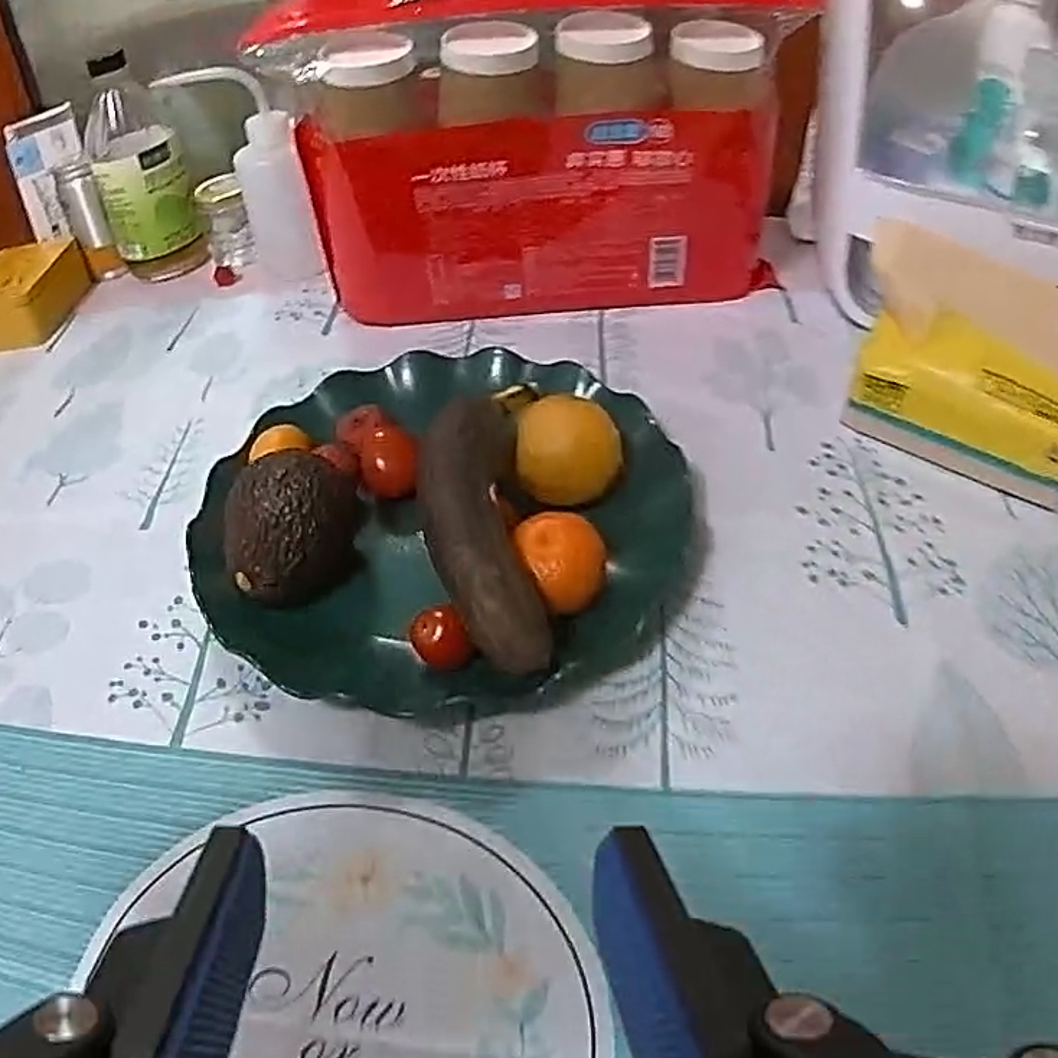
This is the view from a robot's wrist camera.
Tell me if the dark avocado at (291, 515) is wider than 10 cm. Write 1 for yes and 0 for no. 0
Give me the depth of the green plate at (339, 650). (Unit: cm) 38.6 cm
